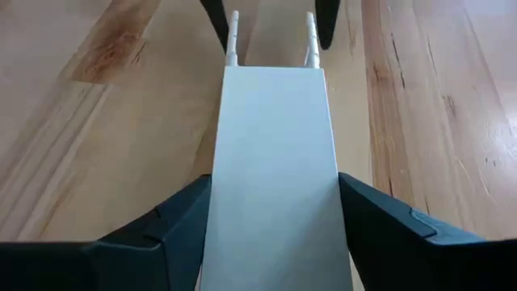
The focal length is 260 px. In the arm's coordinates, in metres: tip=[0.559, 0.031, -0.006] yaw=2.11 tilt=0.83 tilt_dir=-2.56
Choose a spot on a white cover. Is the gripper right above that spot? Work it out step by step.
White cover: at (275, 145)
Going straight down, the gripper lands at: (283, 188)
Gap right in the picture ≈ -0.004 m
Gap up in the picture ≈ 0.011 m
Picture right, in the arm's axes = (cos(yaw), sin(yaw)) = (cos(2.11), sin(2.11)) = (-0.513, 0.858)
Picture up, in the arm's axes = (-sin(yaw), cos(yaw)) = (-0.858, -0.513)
Move = gap right × picture right + gap up × picture up = -0.004 × (-0.513, 0.858) + 0.011 × (-0.858, -0.513) = (-0.007, -0.009) m
Goal = tip + move = (0.559, 0.031) + (-0.007, -0.009) = (0.552, 0.022) m
Distance to move = √((-0.007)² + (-0.009)²) = 0.011 m
Lined up (within 0.02 m)? 0.011 < 0.02, so yes
